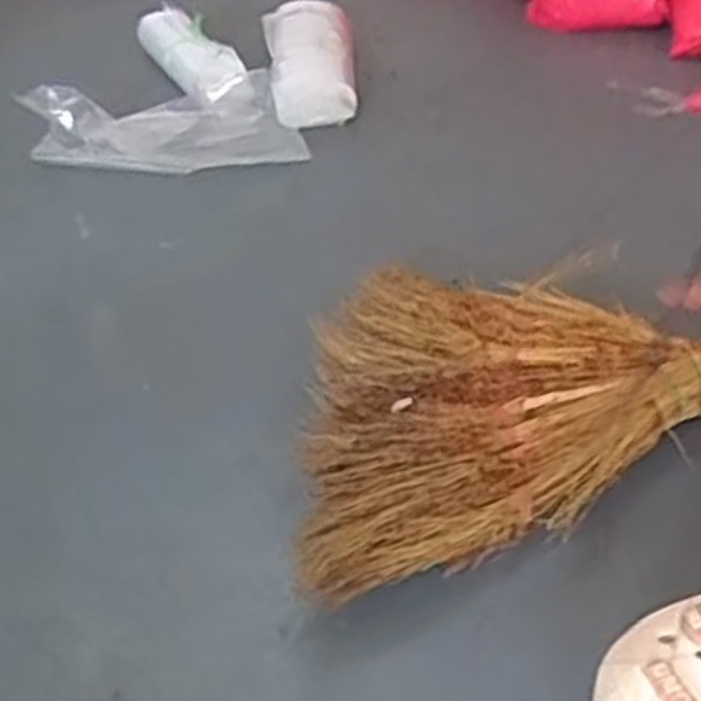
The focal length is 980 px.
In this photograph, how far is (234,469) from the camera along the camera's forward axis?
65.9 centimetres

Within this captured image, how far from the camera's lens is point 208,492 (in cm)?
63.7

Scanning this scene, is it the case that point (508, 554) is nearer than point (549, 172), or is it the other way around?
point (508, 554)

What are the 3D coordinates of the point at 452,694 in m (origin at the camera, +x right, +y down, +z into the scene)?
(0.052, 0.178, 0.495)

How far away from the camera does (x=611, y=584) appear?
555mm

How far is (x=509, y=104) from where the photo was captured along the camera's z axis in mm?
1160

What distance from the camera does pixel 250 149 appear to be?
108.2cm

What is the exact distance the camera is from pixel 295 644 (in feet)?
1.721

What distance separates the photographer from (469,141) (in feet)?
3.585

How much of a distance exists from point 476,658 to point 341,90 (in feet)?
2.480

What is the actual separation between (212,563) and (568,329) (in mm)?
300

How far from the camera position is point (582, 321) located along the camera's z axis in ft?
2.312

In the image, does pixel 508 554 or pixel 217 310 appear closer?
pixel 508 554

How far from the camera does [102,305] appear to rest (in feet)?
3.181

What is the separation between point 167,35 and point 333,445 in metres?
0.917

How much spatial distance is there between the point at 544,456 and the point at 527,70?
773mm

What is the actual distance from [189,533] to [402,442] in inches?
5.67

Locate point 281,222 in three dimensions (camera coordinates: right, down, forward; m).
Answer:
(-0.073, -0.128, 1.006)

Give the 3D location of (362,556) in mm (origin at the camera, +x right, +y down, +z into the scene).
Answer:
(6, 114, 533)

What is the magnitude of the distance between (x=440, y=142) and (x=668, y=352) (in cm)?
49.1
